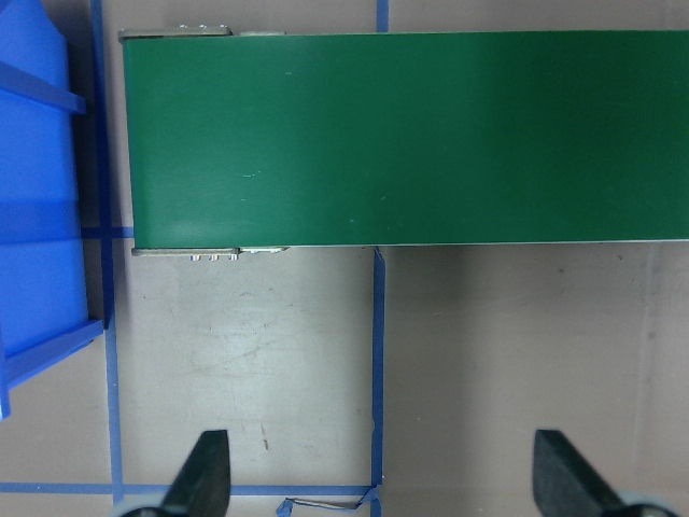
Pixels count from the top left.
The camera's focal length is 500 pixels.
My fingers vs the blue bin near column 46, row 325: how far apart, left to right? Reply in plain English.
Looks like 24.2 cm to the left.
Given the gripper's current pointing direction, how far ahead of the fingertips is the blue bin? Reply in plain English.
21.5 cm from the fingertips.
